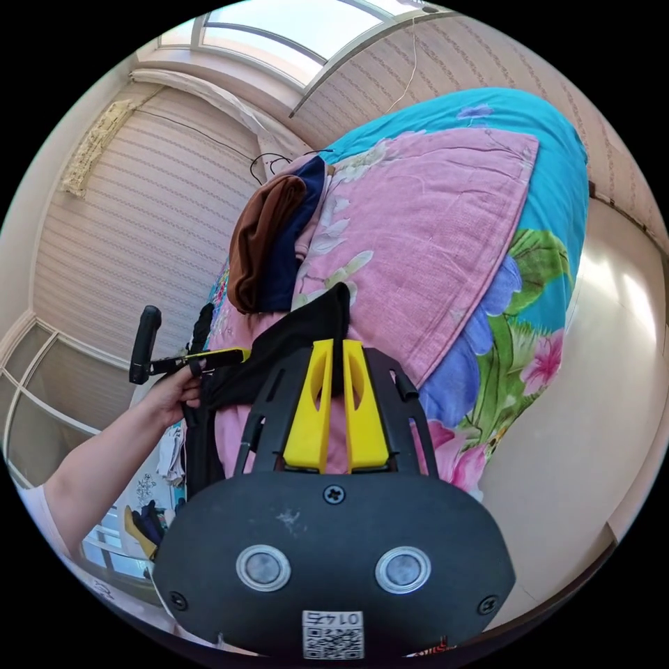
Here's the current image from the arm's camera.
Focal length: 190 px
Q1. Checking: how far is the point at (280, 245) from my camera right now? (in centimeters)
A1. 31.9 centimeters

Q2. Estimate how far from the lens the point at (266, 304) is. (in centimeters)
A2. 35.6 centimeters

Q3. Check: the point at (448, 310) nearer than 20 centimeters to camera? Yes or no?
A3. yes

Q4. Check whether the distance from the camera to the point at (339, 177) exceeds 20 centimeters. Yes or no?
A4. yes

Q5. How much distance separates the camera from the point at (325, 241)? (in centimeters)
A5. 30.9 centimeters

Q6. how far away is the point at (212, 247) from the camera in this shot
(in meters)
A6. 1.695 meters

